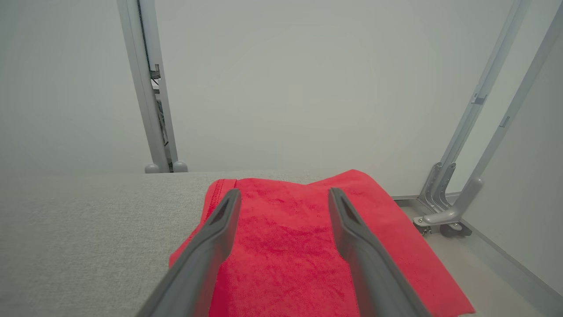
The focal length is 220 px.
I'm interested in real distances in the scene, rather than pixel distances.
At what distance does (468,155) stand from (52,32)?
1275 mm

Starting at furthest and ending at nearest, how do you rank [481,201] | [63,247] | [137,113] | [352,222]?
[481,201] → [137,113] → [63,247] → [352,222]

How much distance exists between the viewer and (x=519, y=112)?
539 millimetres

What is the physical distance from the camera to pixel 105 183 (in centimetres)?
32.1

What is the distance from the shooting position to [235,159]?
0.678 metres

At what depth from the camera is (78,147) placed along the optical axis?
56.3cm

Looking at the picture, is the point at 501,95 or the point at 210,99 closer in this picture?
the point at 210,99

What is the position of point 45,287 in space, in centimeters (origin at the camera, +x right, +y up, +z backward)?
(-19.6, -9.4, -17.2)

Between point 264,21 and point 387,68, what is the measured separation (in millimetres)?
371

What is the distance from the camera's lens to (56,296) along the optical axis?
168 mm

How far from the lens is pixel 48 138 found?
53.7cm

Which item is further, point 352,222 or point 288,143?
point 288,143

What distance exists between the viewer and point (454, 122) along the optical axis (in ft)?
2.522

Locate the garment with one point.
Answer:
(285, 250)

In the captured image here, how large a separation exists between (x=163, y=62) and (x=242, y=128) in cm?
24.7

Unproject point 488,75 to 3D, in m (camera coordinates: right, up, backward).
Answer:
(0.696, 0.334, -0.690)

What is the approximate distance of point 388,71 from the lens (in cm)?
63.3

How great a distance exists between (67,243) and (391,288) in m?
0.292
